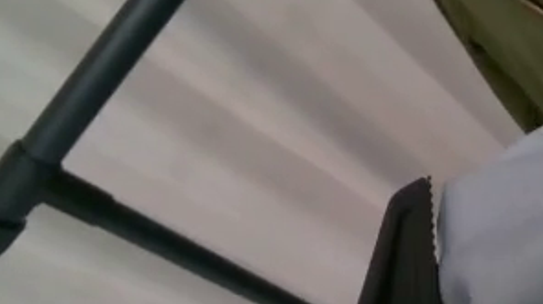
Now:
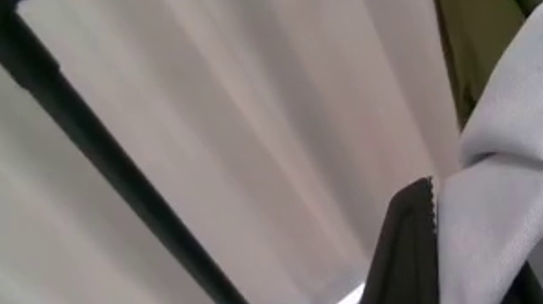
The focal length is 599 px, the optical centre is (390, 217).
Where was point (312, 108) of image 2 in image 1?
[339, 109]
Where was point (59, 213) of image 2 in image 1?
[162, 289]
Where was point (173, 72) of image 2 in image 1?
[205, 129]
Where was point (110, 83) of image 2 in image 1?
[158, 161]
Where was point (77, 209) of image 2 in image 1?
[176, 280]
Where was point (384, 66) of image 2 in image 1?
[388, 44]
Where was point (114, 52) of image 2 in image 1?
[150, 133]
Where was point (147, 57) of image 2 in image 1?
[179, 126]
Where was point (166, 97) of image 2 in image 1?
[208, 154]
